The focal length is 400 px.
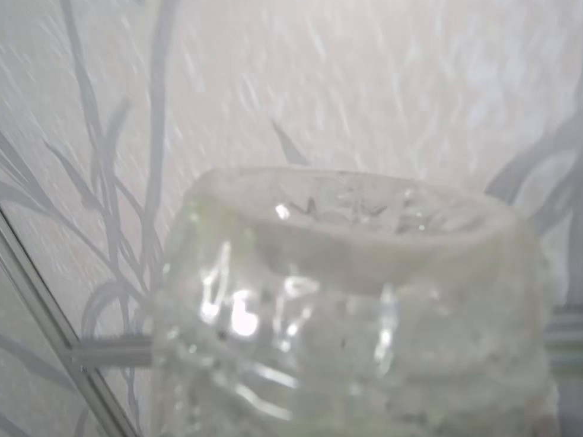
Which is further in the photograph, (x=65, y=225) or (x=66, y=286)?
(x=66, y=286)

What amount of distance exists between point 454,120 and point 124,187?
0.390 metres

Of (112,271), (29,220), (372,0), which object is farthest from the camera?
(29,220)

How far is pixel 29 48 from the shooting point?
1.574ft

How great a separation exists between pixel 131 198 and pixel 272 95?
0.248 m

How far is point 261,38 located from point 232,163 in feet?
0.386

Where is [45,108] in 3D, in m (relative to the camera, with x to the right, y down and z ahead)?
(-0.308, -0.129, 0.513)

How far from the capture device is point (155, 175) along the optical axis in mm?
466

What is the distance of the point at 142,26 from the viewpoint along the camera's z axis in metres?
0.389

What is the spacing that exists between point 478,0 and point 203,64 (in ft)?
0.767

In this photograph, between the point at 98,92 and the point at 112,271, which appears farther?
the point at 112,271

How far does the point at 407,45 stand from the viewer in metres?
0.283

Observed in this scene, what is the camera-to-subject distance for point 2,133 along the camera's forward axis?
0.581 m

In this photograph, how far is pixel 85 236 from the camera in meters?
0.587

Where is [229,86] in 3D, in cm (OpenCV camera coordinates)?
(-5.7, -11.2, 36.9)

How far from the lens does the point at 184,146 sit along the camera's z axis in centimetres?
42.7

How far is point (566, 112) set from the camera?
25.2 centimetres

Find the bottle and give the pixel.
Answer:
[350,357]
